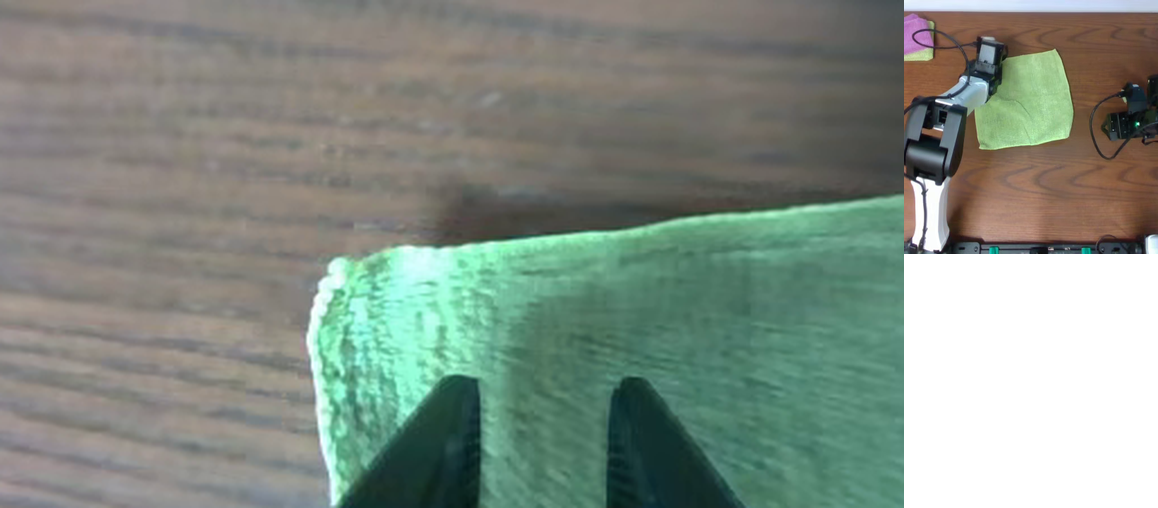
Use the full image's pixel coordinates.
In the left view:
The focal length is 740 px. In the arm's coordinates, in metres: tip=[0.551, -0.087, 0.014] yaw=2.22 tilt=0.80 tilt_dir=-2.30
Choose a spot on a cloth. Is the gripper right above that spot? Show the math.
Cloth: at (827, 357)
Where the gripper would land: (552, 412)
Gap right in the picture ≈ 0.041 m
Gap up in the picture ≈ 0.008 m
Picture right, in the arm's axes = (cos(yaw), sin(yaw)) = (cos(2.22), sin(2.22)) = (-0.605, 0.797)
Picture up, in the arm's axes = (-sin(yaw), cos(yaw)) = (-0.797, -0.605)
Move = gap right * picture right + gap up * picture up = 0.041 * (-0.605, 0.797) + 0.008 * (-0.797, -0.605) = (-0.031, 0.028) m
Goal = tip + move = (0.551, -0.087) + (-0.031, 0.028) = (0.520, -0.059) m
Length of the move = sqrt((-0.031)^2 + 0.028^2) = 0.042 m
Lined up (within 0.02 m)? 0.042 >= 0.02, so no
